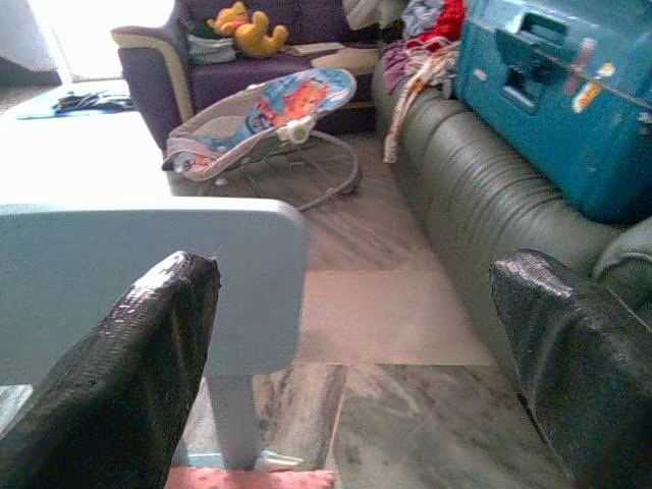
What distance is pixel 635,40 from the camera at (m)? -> Around 0.558 m.
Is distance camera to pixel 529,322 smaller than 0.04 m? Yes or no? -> No.
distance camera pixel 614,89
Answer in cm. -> Approximately 58.2 cm.
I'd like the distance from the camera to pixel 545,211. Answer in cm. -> The depth is 68.6 cm.
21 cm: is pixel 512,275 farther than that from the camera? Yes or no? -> No.
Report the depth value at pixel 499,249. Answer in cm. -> Roughly 76.0 cm from the viewpoint.
